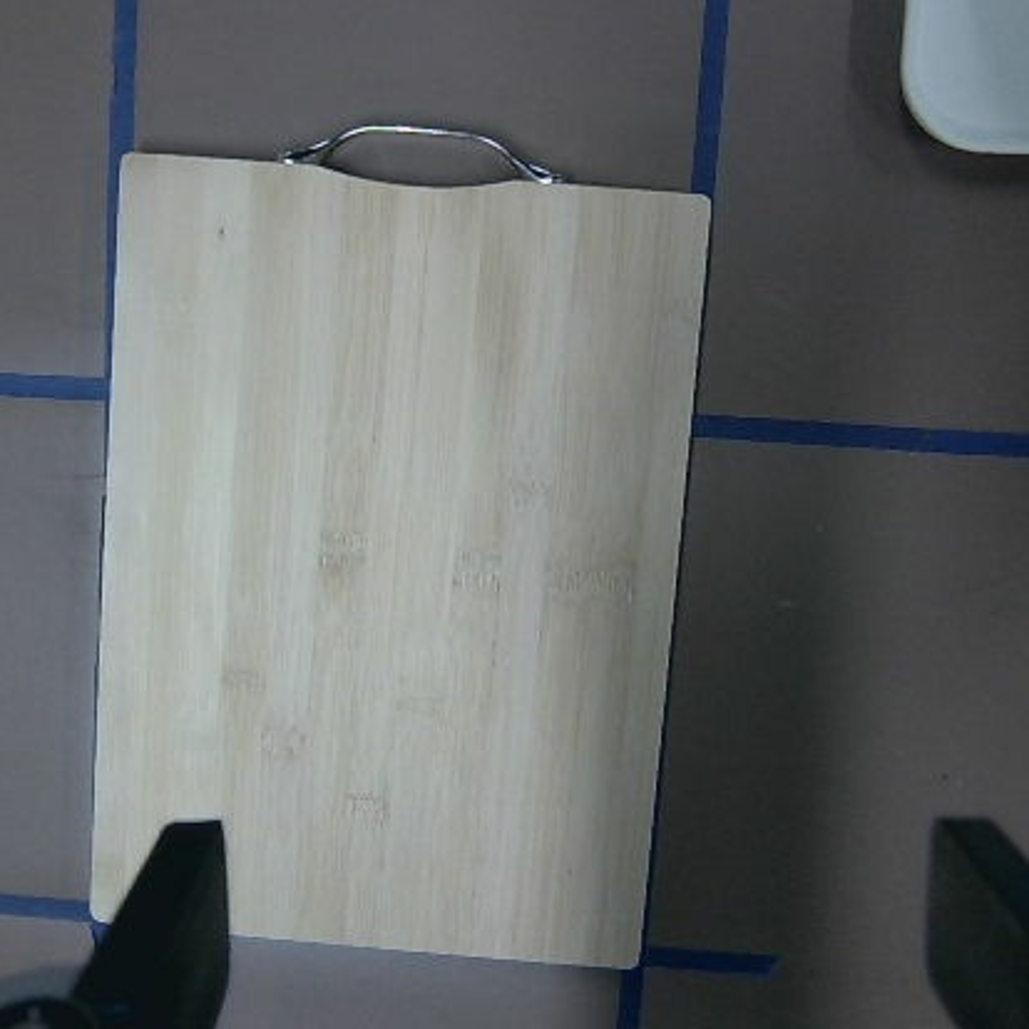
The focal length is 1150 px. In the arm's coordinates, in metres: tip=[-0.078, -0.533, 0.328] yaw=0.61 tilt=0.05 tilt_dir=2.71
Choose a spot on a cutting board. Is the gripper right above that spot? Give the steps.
Cutting board: pixel (403, 408)
Where the gripper would land: (534, 518)
Gap right in the picture ≈ -0.054 m
Gap up in the picture ≈ 0.048 m
Picture right, in the arm's axes = (cos(yaw), sin(yaw)) = (cos(0.61), sin(0.61)) = (0.820, 0.573)
Picture up, in the arm's axes = (-sin(yaw), cos(yaw)) = (-0.573, 0.820)
Move = gap right · picture right + gap up · picture up = -0.054 · (0.820, 0.573) + 0.048 · (-0.573, 0.820) = (-0.072, 0.008) m
Target = tip + move = (-0.078, -0.533) + (-0.072, 0.008) = (-0.150, -0.525) m
Length of the move = √((-0.072)² + 0.008²) = 0.072 m
Lined up (within 0.02 m)? 0.072 ≥ 0.02, so no
